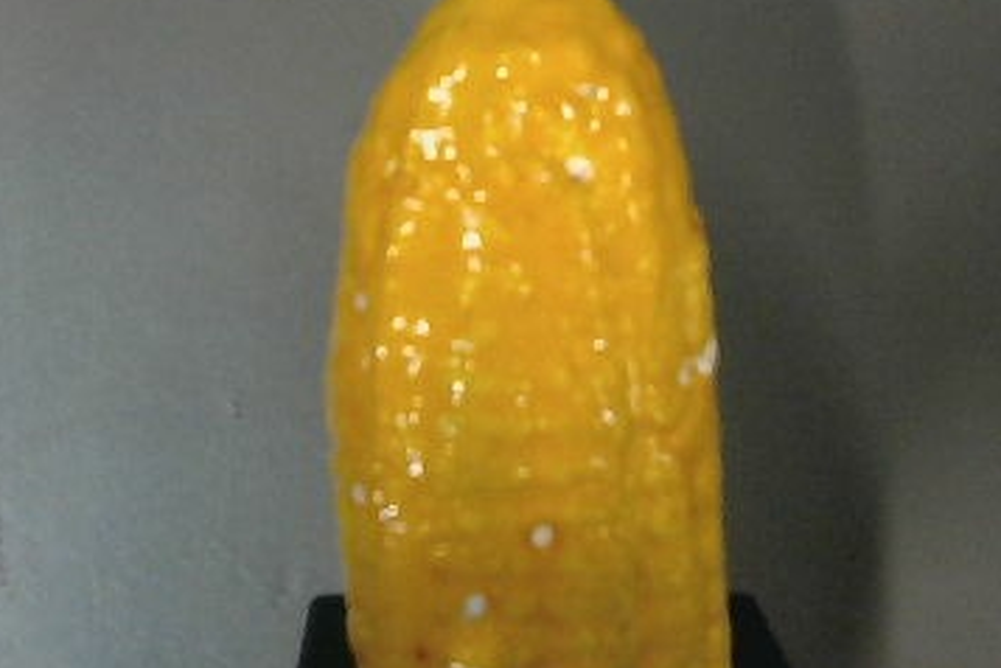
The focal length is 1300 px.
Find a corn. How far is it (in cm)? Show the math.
Location: (525, 315)
Edge pixels: (332, 418), (716, 402)
Apparent size = sqrt((716 - 332)**2 + (418 - 402)**2) = 384 px
True size ~ 3.9 cm
Distance = focal length * true size / apparent size = 1300 * 3.9 / 384 = 13.2 cm
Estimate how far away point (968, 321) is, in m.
0.173
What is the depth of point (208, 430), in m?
0.177
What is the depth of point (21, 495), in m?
0.179
